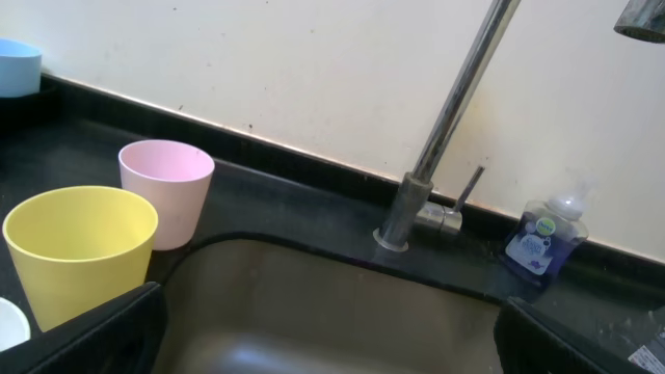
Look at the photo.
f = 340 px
(1) How far sideways must you move the gripper to be aligned with the yellow cup @ 81,249?
Solution: 17.6 centimetres to the left
(2) What distance along the pointing axis separates the jaws from the faucet @ 447,125?
Solution: approximately 27.6 centimetres
(3) how far ahead along the gripper direction is the yellow cup @ 81,249
Solution: approximately 11.5 centimetres
(4) can u tell if the faucet @ 447,125 is left or right of gripper
Solution: right
(5) how far is the pink cup @ 166,192 off the gripper centerline, left or right?
Solution: 13.5 centimetres to the left
(6) Current distance from fingertips to the soap bottle @ 540,244?
Solution: approximately 42.5 centimetres
